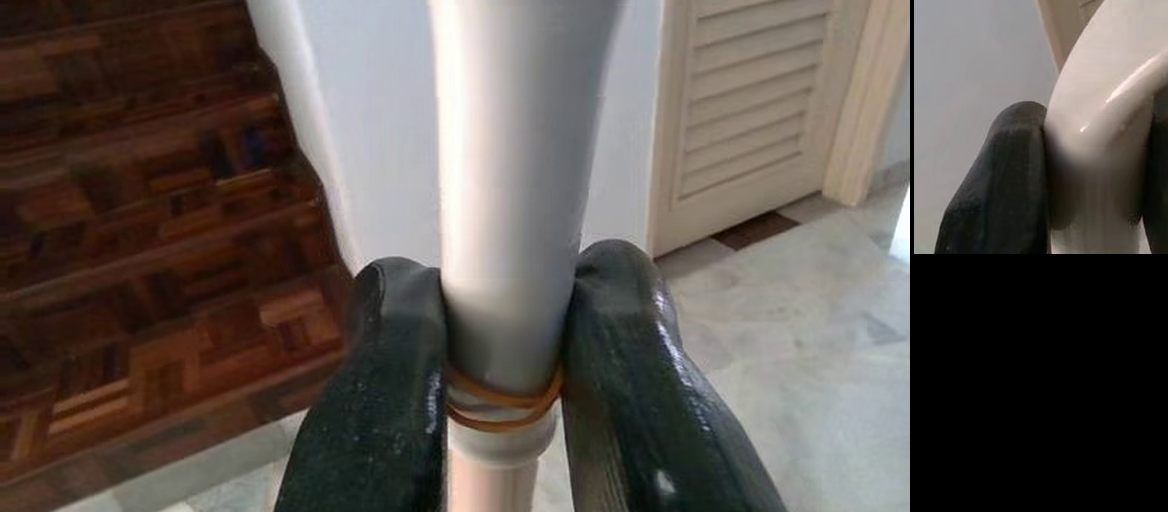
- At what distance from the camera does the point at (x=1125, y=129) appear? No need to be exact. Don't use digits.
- seven centimetres
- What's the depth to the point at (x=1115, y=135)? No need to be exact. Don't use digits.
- seven centimetres
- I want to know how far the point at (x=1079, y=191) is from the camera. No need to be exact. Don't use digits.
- eight centimetres
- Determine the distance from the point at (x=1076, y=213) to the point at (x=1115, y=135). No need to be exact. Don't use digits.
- two centimetres
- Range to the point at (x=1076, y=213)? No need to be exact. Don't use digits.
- eight centimetres
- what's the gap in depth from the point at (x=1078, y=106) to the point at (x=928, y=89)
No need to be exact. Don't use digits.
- eighty centimetres
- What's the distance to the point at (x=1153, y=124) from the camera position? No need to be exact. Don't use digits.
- seven centimetres
